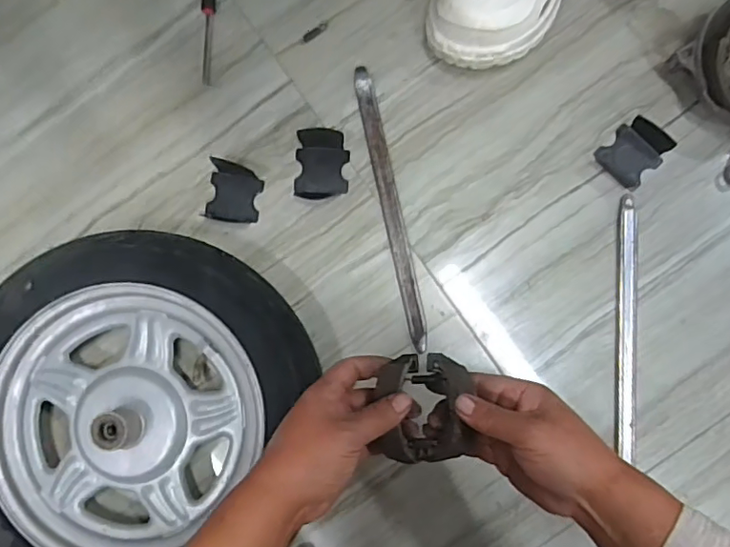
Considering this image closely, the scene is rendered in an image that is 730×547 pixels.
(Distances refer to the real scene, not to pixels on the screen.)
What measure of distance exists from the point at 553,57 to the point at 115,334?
53.2 cm

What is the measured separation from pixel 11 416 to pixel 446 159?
0.493 meters

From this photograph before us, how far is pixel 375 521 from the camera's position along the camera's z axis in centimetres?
55.2

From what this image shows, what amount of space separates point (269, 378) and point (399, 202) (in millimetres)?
218

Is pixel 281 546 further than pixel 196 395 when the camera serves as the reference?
No

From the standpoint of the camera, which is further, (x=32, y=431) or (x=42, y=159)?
(x=42, y=159)

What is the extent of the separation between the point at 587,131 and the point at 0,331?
1.970ft

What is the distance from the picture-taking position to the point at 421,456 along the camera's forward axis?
1.444ft

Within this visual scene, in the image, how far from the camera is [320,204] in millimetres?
591

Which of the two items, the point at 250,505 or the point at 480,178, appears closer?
the point at 250,505

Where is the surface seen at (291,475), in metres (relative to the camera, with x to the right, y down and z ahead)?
(-0.047, 0.129, 0.354)

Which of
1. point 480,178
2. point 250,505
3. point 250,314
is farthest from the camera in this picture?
point 480,178

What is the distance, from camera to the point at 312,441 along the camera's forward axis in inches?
14.45

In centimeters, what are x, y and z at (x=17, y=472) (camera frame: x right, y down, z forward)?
(-33.1, 19.1, 54.5)

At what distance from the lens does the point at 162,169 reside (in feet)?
2.026

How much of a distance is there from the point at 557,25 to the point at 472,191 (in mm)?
191

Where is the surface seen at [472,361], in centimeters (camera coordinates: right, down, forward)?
(10.9, 8.9, 55.7)

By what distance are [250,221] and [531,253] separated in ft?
0.947

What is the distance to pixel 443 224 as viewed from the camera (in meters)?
0.580

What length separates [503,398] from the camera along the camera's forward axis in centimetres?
42.1

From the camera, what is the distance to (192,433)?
534 mm

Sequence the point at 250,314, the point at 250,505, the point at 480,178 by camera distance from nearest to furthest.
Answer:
the point at 250,505 → the point at 250,314 → the point at 480,178

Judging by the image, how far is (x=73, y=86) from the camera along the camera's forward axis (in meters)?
0.636
